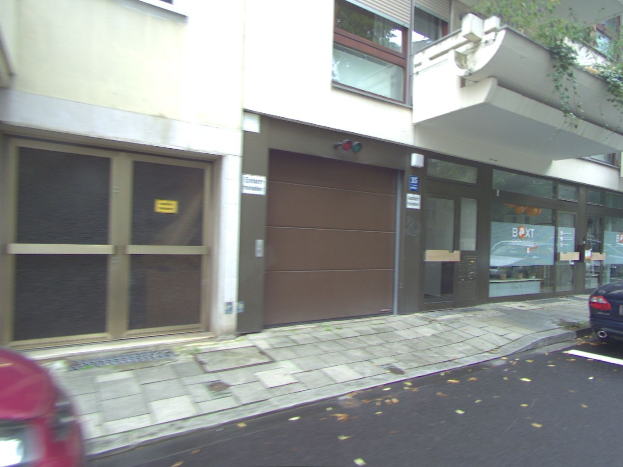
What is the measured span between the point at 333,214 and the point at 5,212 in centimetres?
414

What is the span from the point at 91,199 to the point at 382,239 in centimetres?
448

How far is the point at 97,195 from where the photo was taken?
431 centimetres

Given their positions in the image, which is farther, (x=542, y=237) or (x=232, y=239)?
(x=542, y=237)

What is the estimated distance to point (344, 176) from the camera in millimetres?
6276

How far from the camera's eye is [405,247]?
6704 mm

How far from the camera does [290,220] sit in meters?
5.65

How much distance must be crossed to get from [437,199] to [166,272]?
20.5 ft

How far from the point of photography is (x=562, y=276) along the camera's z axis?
34.2ft

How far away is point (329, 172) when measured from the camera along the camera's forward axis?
238 inches

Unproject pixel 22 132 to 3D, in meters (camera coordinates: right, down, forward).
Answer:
(-2.99, -1.01, 3.88)

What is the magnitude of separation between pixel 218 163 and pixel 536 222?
25.4 ft

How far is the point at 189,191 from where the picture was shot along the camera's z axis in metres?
5.16

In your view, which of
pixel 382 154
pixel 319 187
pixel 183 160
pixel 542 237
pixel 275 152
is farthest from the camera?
pixel 542 237

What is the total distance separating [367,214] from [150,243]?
3485 mm

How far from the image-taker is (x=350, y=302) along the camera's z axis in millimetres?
6302

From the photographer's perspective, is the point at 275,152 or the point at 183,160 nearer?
the point at 183,160

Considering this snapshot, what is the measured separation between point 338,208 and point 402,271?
1.62 m

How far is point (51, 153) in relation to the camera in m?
4.07

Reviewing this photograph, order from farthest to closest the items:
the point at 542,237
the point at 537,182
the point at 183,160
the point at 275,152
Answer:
the point at 537,182 → the point at 542,237 → the point at 275,152 → the point at 183,160

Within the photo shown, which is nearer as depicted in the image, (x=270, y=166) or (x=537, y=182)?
(x=270, y=166)

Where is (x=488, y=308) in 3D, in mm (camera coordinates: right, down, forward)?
(3317, 1355, 7283)

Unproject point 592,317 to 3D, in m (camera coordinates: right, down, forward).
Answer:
(3.90, 1.13, 5.47)
